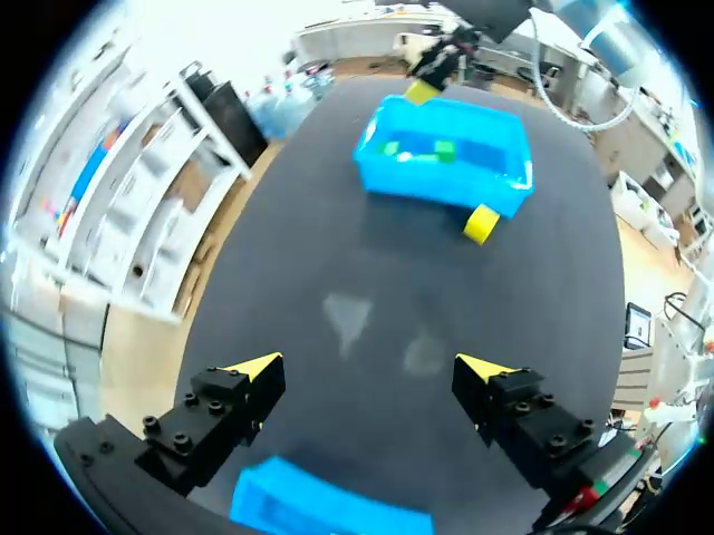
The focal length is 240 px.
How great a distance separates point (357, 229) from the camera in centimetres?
31.4

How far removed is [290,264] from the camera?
0.313m

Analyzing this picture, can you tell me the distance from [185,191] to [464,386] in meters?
1.651

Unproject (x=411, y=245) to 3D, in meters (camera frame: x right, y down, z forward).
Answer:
(0.055, -0.034, 0.294)

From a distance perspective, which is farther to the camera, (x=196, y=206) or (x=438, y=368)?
(x=196, y=206)

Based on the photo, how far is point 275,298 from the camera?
0.299 meters

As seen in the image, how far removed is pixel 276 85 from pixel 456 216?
5.814 feet

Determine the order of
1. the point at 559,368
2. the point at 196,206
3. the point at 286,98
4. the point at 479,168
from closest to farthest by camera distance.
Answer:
1. the point at 559,368
2. the point at 479,168
3. the point at 286,98
4. the point at 196,206

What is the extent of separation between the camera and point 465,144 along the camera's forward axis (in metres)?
0.332

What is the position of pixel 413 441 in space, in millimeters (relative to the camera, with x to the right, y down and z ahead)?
(52, 192, 212)

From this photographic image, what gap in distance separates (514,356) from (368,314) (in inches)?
7.29

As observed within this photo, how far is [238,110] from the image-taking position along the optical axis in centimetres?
113.2

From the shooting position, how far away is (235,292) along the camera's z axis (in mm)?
312

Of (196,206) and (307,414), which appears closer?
(307,414)

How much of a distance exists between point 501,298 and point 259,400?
27.0 cm

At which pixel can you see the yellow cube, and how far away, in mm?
(481,225), 254 mm

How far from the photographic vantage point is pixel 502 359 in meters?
0.227

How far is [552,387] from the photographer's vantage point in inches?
7.81
